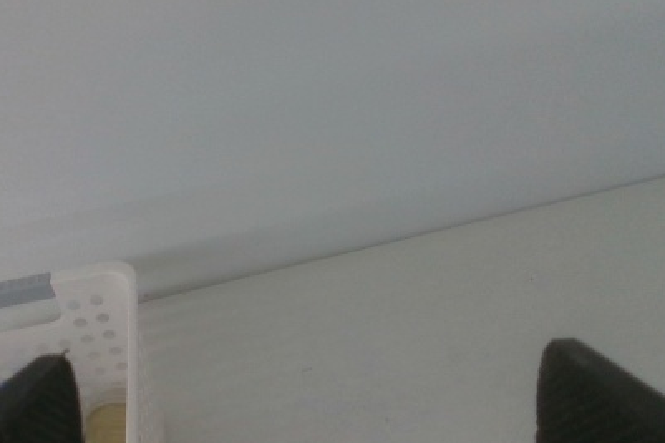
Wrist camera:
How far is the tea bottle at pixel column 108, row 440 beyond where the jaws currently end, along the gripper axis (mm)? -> 324
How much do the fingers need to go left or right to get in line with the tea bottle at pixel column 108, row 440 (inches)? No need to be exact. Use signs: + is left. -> 5
